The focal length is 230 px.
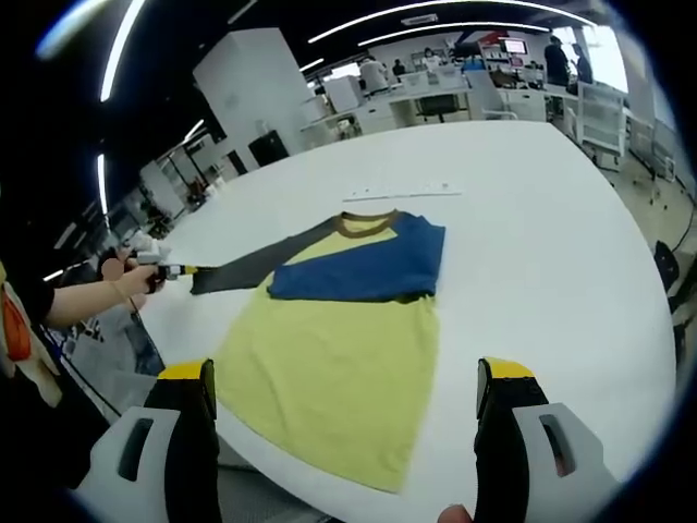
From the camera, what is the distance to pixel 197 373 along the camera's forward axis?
0.08 meters

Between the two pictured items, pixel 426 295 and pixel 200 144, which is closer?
pixel 426 295

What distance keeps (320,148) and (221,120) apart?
274.9cm

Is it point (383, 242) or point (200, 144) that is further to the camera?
point (200, 144)

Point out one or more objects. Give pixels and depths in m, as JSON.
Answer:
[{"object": "yellow shirt", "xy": [338, 371], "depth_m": 0.268}]

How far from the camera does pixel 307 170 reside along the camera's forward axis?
0.91m

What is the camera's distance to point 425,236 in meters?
0.37

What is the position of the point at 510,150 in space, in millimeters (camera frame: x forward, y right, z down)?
(477, 471, -315)

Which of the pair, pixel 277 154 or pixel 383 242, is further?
pixel 277 154

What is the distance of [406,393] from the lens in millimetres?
216

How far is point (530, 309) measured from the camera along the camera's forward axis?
8.46 inches

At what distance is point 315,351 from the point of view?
0.30 meters

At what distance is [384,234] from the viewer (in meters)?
0.42

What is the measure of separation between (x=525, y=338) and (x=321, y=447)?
0.27 metres

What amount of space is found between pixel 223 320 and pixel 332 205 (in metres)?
0.38

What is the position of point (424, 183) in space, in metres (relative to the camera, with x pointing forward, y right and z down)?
(0.502, 0.187, -0.183)

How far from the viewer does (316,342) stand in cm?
31.0

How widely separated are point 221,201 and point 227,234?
0.62 m
